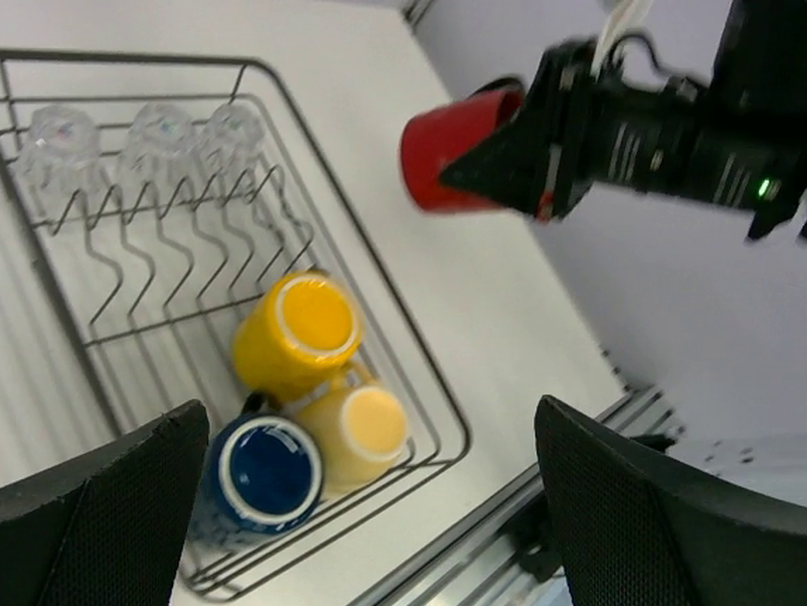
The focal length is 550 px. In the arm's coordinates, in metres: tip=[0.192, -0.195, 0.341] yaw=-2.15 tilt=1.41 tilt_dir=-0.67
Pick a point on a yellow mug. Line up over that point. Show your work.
Yellow mug: at (300, 334)
Going straight down, the gripper lands at: (146, 557)
Error right in the picture ≈ 0.064 m
Error up in the picture ≈ 0.149 m
Picture right, in the arm's axes = (cos(yaw), sin(yaw)) = (cos(-2.15), sin(-2.15)) = (-0.547, -0.837)
Picture up, in the arm's axes = (-sin(yaw), cos(yaw)) = (0.837, -0.547)
Move = error right · picture right + error up · picture up = 0.064 · (-0.547, -0.837) + 0.149 · (0.837, -0.547) = (0.090, -0.135) m
New position = tip + move = (0.192, -0.195) + (0.090, -0.135) = (0.282, -0.330) m
Distance to move = √(0.090² + (-0.135)²) = 0.162 m
Lined up already (within 0.02 m)? 0.162 ≥ 0.02, so no
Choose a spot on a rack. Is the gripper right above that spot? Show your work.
Rack: at (141, 316)
Going straight down, the gripper lands at: (146, 557)
Error right in the picture ≈ -0.041 m
Error up in the picture ≈ 0.189 m
Picture right, in the arm's axes = (cos(yaw), sin(yaw)) = (cos(-2.15), sin(-2.15)) = (-0.547, -0.837)
Picture up, in the arm's axes = (-sin(yaw), cos(yaw)) = (0.837, -0.547)
Move = error right · picture right + error up · picture up = -0.041 · (-0.547, -0.837) + 0.189 · (0.837, -0.547) = (0.181, -0.069) m
New position = tip + move = (0.192, -0.195) + (0.181, -0.069) = (0.373, -0.264) m
Distance to move = √(0.181² + (-0.069)²) = 0.194 m
Lined up (within 0.02 m)? 0.194 ≥ 0.02, so no
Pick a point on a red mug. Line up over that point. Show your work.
Red mug: at (444, 133)
Going straight down, the gripper lands at: (146, 557)
Error right in the picture ≈ 0.125 m
Error up in the picture ≈ 0.288 m
Picture right, in the arm's axes = (cos(yaw), sin(yaw)) = (cos(-2.15), sin(-2.15)) = (-0.547, -0.837)
Picture up, in the arm's axes = (-sin(yaw), cos(yaw)) = (0.837, -0.547)
Move = error right · picture right + error up · picture up = 0.125 · (-0.547, -0.837) + 0.288 · (0.837, -0.547) = (0.173, -0.262) m
New position = tip + move = (0.192, -0.195) + (0.173, -0.262) = (0.365, -0.457) m
Distance to move = √(0.173² + (-0.262)²) = 0.314 m
Lined up already (within 0.02 m)? 0.314 ≥ 0.02, so no
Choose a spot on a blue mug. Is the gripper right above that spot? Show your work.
Blue mug: at (262, 472)
Going straight down, the gripper lands at: (146, 557)
Error right in the picture ≈ 0.046 m
Error up in the picture ≈ 0.043 m
Picture right, in the arm's axes = (cos(yaw), sin(yaw)) = (cos(-2.15), sin(-2.15)) = (-0.547, -0.837)
Picture up, in the arm's axes = (-sin(yaw), cos(yaw)) = (0.837, -0.547)
Move = error right · picture right + error up · picture up = 0.046 · (-0.547, -0.837) + 0.043 · (0.837, -0.547) = (0.011, -0.062) m
New position = tip + move = (0.192, -0.195) + (0.011, -0.062) = (0.203, -0.257) m
Distance to move = √(0.011² + (-0.062)²) = 0.063 m
Lined up (within 0.02 m)? 0.063 ≥ 0.02, so no
